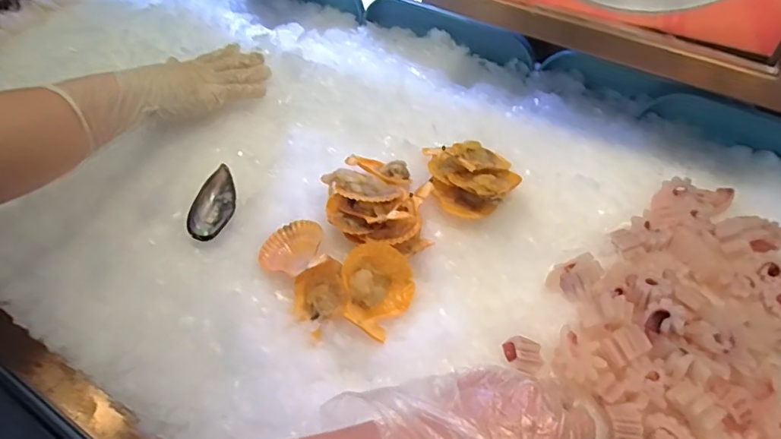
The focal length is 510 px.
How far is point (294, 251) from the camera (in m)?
0.46
